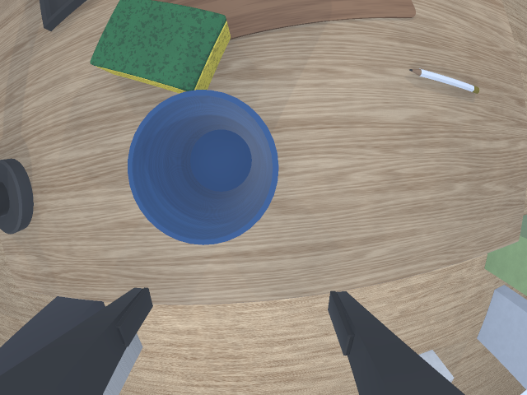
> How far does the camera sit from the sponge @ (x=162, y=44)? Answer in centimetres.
14.8 cm
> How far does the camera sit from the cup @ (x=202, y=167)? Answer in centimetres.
20.3 cm
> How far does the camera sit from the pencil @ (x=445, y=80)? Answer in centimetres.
18.6 cm
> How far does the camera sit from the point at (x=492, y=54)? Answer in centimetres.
18.4 cm
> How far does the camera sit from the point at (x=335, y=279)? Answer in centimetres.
23.0 cm
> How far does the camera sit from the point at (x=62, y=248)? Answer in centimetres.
21.9 cm
